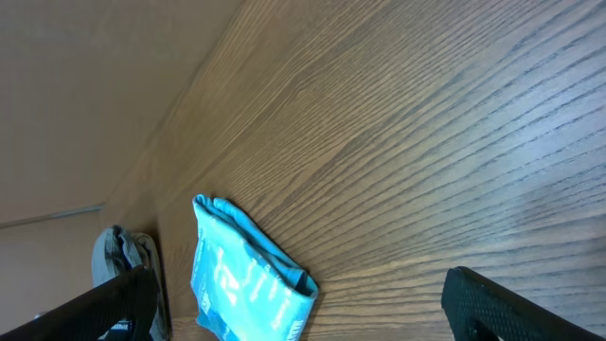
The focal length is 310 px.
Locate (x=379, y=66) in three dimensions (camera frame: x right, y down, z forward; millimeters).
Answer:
(72, -94, 281)

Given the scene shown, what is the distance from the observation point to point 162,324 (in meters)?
0.609

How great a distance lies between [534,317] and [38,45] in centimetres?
51.5

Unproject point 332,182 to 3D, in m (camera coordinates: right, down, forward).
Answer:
(0.034, 0.014, 0.322)

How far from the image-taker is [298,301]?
1.045ft

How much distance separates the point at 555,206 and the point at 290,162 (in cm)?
24.7

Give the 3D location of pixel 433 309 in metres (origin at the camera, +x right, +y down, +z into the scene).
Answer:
(0.110, 0.116, 0.252)

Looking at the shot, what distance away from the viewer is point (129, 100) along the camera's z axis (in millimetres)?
530

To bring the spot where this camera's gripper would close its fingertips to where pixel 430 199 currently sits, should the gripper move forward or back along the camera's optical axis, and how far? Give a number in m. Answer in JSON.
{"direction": "forward", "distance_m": 0.157}

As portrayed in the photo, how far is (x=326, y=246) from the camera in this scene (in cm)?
33.0

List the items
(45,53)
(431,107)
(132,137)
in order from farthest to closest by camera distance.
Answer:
(132,137)
(45,53)
(431,107)

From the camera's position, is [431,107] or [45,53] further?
[45,53]

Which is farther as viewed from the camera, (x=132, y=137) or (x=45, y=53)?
(x=132, y=137)

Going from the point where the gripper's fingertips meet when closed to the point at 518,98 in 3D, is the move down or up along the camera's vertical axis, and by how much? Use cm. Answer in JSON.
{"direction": "up", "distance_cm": 8.3}

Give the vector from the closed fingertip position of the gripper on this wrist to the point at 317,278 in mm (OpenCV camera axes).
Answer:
(19, 87, 245)

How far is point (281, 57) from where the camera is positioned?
0.370 metres

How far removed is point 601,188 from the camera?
0.181 m

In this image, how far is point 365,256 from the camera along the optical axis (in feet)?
0.971

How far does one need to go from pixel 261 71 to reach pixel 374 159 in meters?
0.201

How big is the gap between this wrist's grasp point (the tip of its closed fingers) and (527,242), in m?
0.191

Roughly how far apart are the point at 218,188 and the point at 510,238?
1.255 ft

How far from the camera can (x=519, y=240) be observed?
21.0 cm

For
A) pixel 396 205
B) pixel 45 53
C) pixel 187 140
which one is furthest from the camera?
pixel 187 140

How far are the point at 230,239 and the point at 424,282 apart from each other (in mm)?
239

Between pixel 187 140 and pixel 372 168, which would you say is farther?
pixel 187 140

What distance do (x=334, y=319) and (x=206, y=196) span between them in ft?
0.936

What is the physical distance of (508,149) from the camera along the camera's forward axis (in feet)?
0.697
